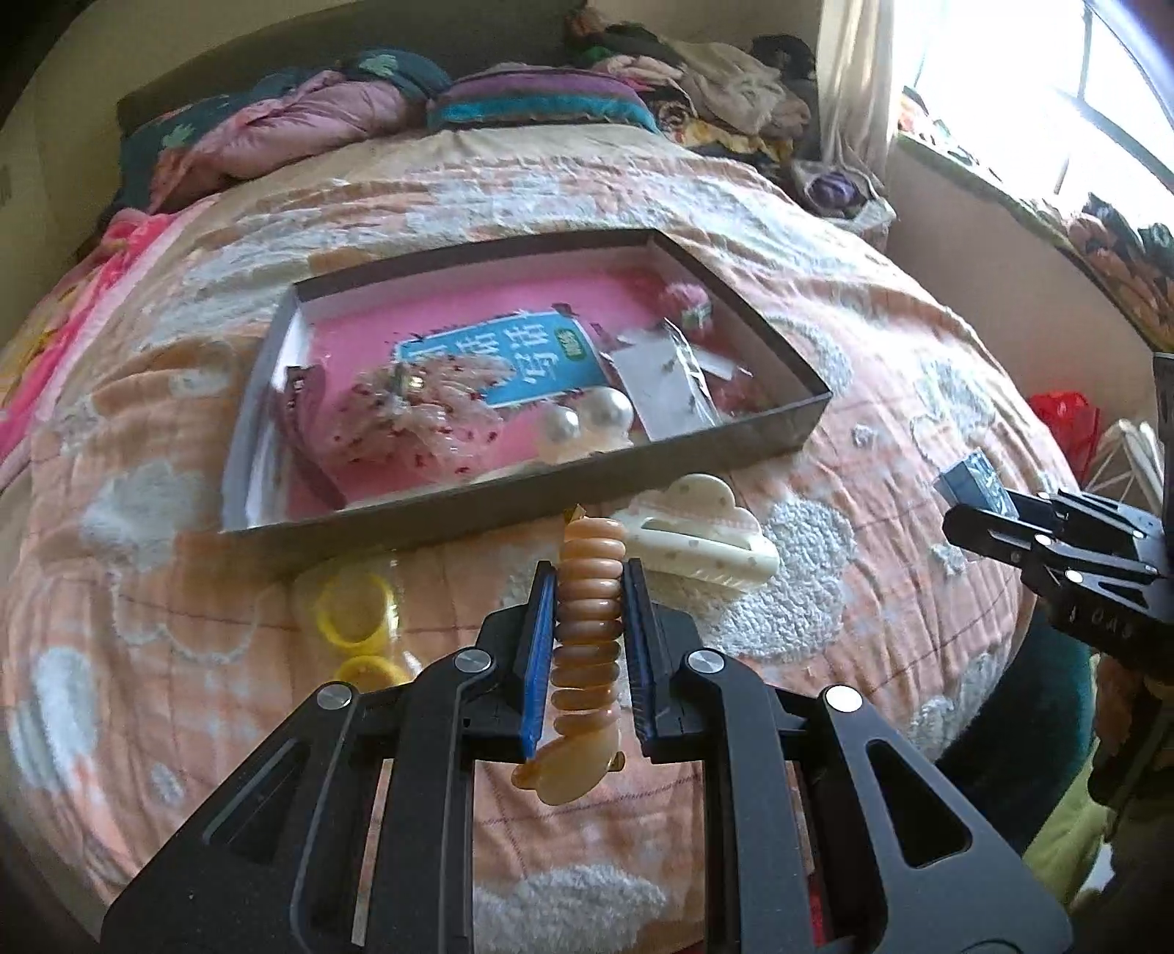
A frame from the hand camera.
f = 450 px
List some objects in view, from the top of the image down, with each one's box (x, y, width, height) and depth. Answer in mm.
- striped purple pillow: [428, 65, 231, 69], 848 mm
- gray open box: [222, 230, 609, 329], 180 mm
- blue card: [395, 310, 213, 97], 271 mm
- clear plastic packet: [602, 319, 121, 122], 234 mm
- white hair claw clip: [613, 473, 166, 118], 186 mm
- clear plastic packet: [291, 553, 132, 139], 160 mm
- yellow ring: [313, 573, 84, 83], 151 mm
- yellow ring: [334, 655, 78, 36], 145 mm

